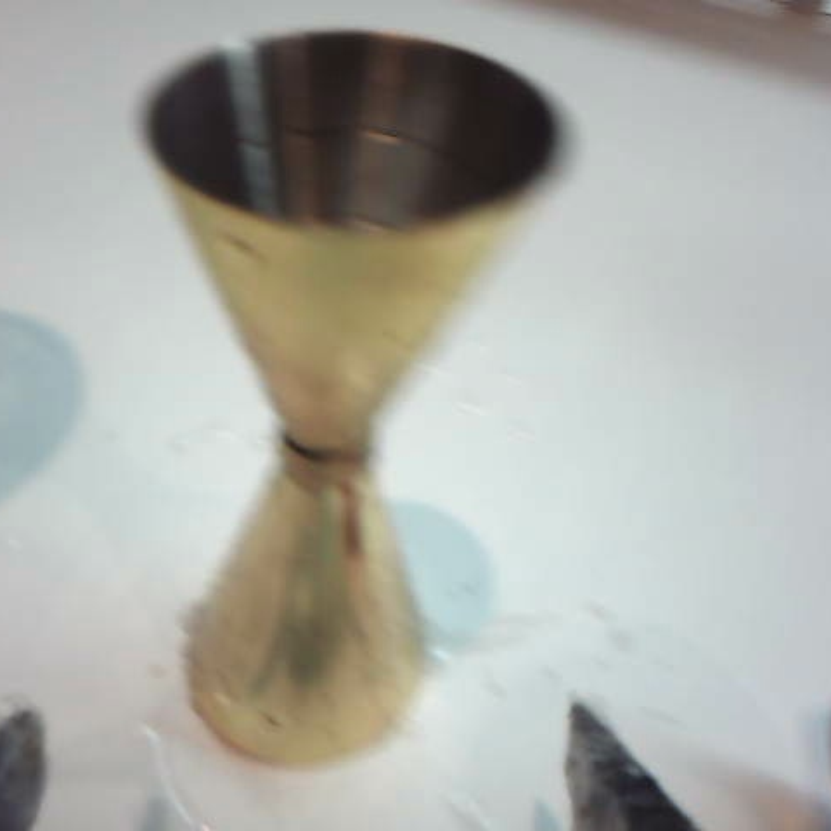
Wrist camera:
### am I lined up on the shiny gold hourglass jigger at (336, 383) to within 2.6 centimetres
nope

